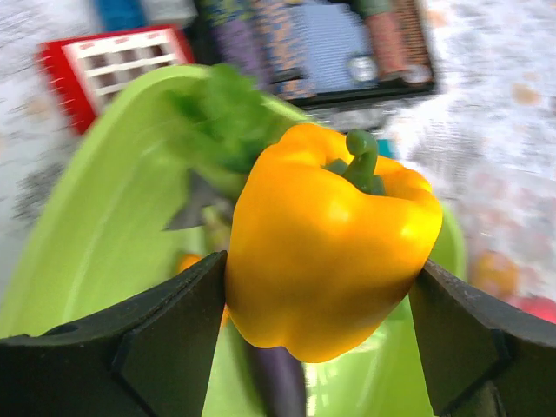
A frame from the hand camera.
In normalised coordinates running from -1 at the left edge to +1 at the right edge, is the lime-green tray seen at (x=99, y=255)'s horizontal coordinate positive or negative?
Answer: negative
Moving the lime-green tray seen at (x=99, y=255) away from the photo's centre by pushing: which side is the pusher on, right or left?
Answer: right
